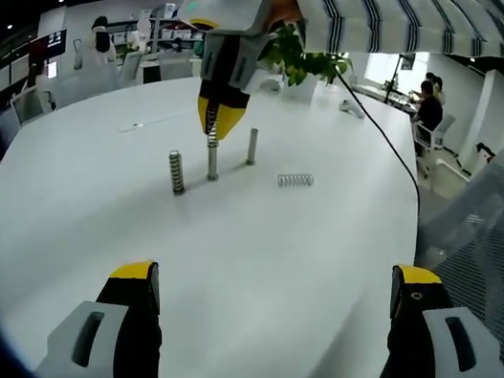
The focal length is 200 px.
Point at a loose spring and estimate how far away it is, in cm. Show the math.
Position in the image: (295, 180)
Edges: (277, 181), (313, 179)
Apparent size = √((313 - 277)² + (181 - 179)²) = 36 px
True size ≈ 5.5 cm
Depth = focal length · true size / apparent size = 200 · 5.5 / 36 = 30.6 cm
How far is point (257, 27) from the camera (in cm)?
15.4
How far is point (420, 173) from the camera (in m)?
2.438
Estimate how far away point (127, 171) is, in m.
0.247
